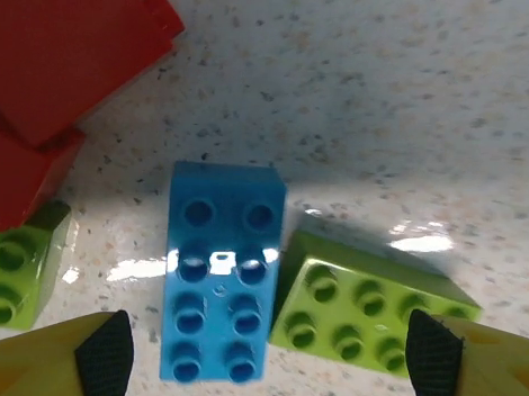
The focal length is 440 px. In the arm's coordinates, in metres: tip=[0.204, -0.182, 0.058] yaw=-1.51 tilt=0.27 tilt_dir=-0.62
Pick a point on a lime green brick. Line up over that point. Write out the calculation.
Lime green brick: at (371, 299)
Where the gripper would land: (253, 273)
Error right in the image ≈ 0.036 m
Error up in the image ≈ -0.014 m
Image right, in the arm's axes = (cos(yaw), sin(yaw)) = (cos(-1.51), sin(-1.51)) = (0.061, -0.998)
Image up, in the arm's axes = (-sin(yaw), cos(yaw)) = (0.998, 0.061)
Move = error right · image right + error up · image up = 0.036 · (0.061, -0.998) + (-0.014) · (0.998, 0.061) = (-0.012, -0.037) m
Target = tip + move = (0.204, -0.182) + (-0.012, -0.037) = (0.192, -0.219) m
Distance to move = √((-0.012)² + (-0.037)²) = 0.039 m
Lined up before moving (within 0.02 m)? 0.039 ≥ 0.02, so no
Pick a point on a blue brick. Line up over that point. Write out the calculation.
Blue brick: at (220, 271)
Where the gripper would land: (253, 273)
Error right in the image ≈ -0.009 m
Error up in the image ≈ 0.000 m
Image right, in the arm's axes = (cos(yaw), sin(yaw)) = (cos(-1.51), sin(-1.51)) = (0.061, -0.998)
Image up, in the arm's axes = (-sin(yaw), cos(yaw)) = (0.998, 0.061)
Move = error right · image right + error up · image up = -0.009 · (0.061, -0.998) + 0.000 · (0.998, 0.061) = (-0.001, 0.009) m
Target = tip + move = (0.204, -0.182) + (-0.001, 0.009) = (0.203, -0.173) m
Distance to move = √((-0.001)² + 0.009²) = 0.009 m
Lined up before moving (within 0.02 m)? 0.009 < 0.02, so yes
